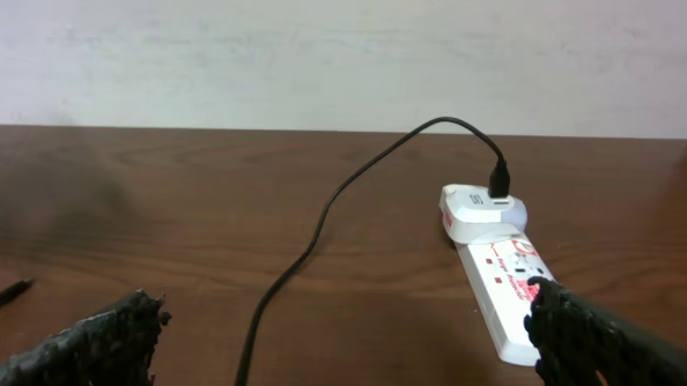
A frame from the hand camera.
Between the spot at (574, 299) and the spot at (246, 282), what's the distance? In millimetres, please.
287 millimeters
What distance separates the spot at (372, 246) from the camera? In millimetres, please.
371 millimeters
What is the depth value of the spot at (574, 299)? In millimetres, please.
82 millimeters
